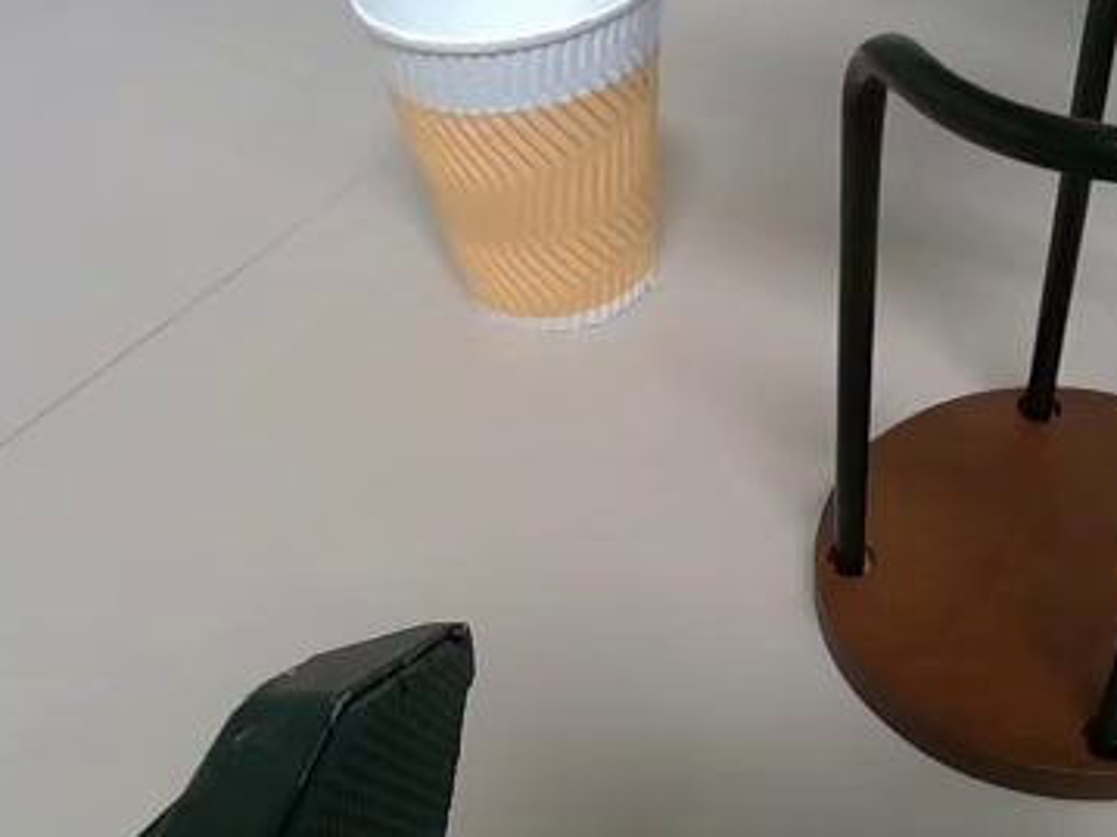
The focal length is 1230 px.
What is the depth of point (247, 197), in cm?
37.5
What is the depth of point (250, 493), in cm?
29.2
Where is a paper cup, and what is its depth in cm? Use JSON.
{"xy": [533, 138], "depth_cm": 27.9}
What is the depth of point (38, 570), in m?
0.279
